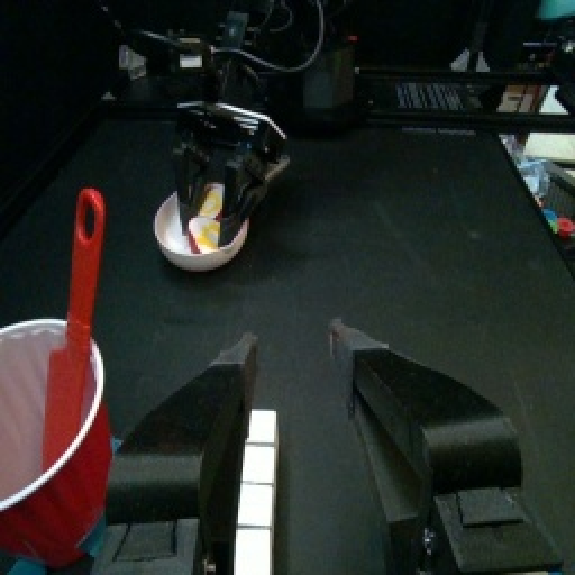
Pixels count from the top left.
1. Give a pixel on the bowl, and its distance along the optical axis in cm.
column 201, row 261, 41 centimeters
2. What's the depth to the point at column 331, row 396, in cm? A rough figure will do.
33
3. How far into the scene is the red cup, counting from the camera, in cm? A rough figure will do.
21
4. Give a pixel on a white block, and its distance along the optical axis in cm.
column 261, row 484, 25 centimeters
